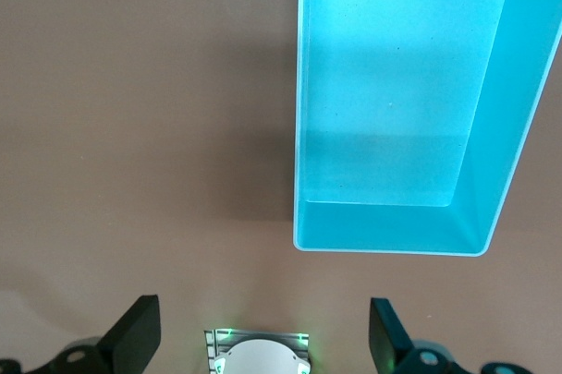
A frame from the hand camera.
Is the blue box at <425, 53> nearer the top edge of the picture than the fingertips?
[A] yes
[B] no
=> [A]
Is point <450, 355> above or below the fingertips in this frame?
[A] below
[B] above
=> [A]
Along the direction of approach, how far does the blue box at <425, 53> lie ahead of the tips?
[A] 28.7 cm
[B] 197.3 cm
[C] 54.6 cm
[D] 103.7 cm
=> [A]
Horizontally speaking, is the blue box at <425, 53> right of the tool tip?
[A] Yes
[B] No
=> [A]
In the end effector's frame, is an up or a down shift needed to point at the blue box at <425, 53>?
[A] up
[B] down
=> [A]
